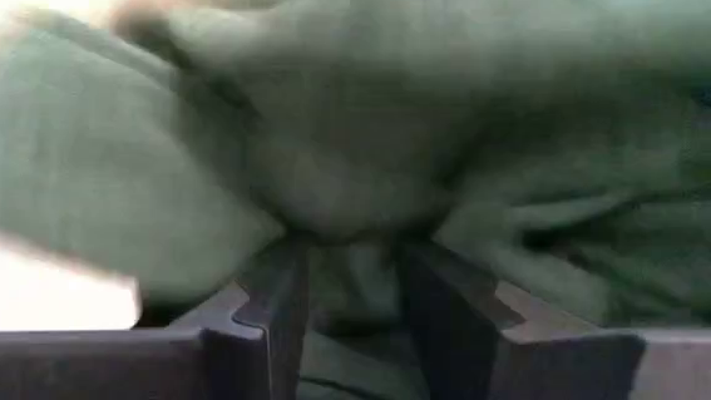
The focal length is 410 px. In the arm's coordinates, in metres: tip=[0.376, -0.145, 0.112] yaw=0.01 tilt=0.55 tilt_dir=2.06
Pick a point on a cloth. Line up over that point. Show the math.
Cloth: pixel (347, 217)
Going straight down, the gripper lands at: (352, 244)
Gap right in the image ≈ 0.001 m
Gap up in the image ≈ 0.007 m
Image right, in the arm's axes = (cos(yaw), sin(yaw)) = (cos(0.01), sin(0.01)) = (1.000, 0.010)
Image up, in the arm's axes = (-sin(yaw), cos(yaw)) = (-0.010, 1.000)
Move = gap right × image right + gap up × image up = 0.001 × (1.000, 0.010) + 0.007 × (-0.010, 1.000) = (0.001, 0.007) m
New position = tip + move = (0.376, -0.145) + (0.001, 0.007) = (0.377, -0.138) m
Distance to move = √(0.001² + 0.007²) = 0.007 m
Lined up already (within 0.02 m)? 0.007 < 0.02, so yes
